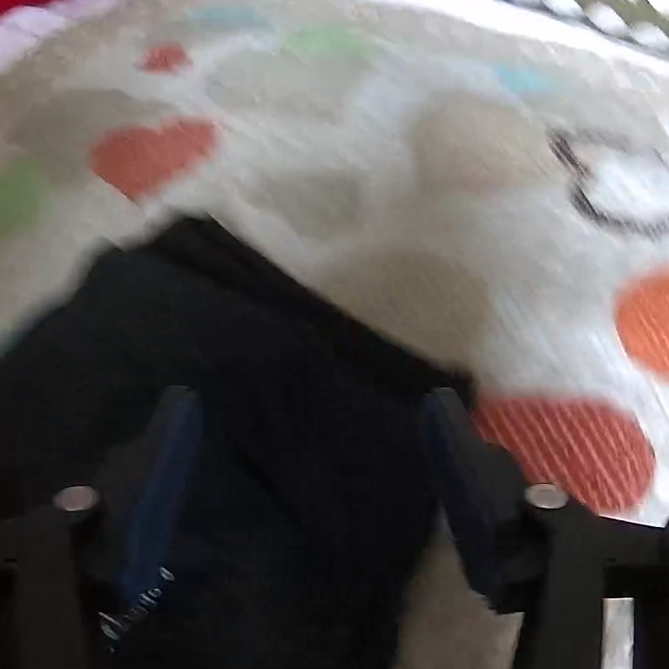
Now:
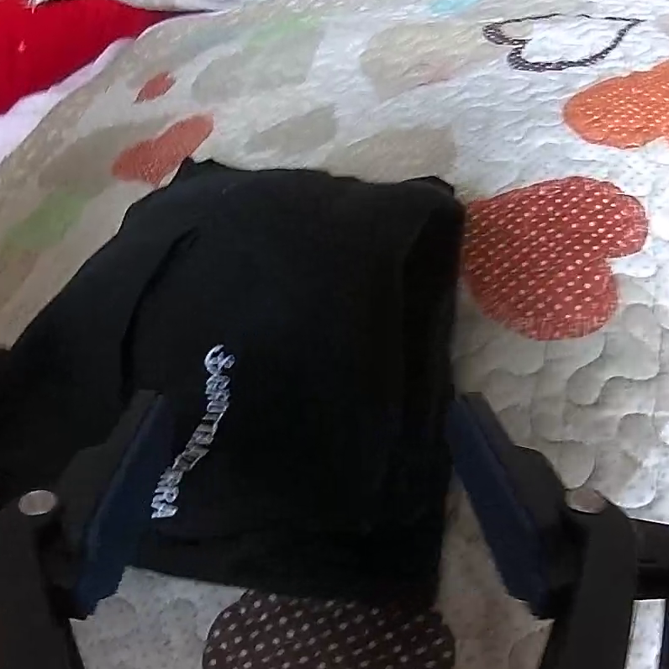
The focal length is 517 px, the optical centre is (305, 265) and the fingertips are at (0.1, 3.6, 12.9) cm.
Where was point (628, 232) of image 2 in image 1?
[630, 485]
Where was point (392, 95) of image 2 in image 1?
[433, 190]
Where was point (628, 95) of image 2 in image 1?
out of view
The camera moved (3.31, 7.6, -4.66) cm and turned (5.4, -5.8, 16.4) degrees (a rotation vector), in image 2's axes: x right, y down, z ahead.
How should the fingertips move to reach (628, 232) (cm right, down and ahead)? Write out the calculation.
In image 1: (630, 485)
Lens distortion: too large to triangulate
Depth ≈ 19.3 cm
Right of the camera ≈ 14.0 cm
Down from the camera ≈ -1.4 cm
Offset = (right, down, depth) - fingertips = (14.0, -1.4, 19.3) - (0.1, 3.6, 12.9) = (13.9, -5.0, 6.4) cm
Between the fingers? no
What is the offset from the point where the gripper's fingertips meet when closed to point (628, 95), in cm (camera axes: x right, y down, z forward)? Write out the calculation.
In image 1: out of view, so can't triangulate
Depth ≈ 24.2 cm
Right of the camera ≈ 18.4 cm
Down from the camera ≈ -9.7 cm
Offset = (right, down, depth) - fingertips = (18.4, -9.7, 24.2) - (0.1, 3.6, 12.9) = (18.3, -13.3, 11.3) cm
Between the fingers? no
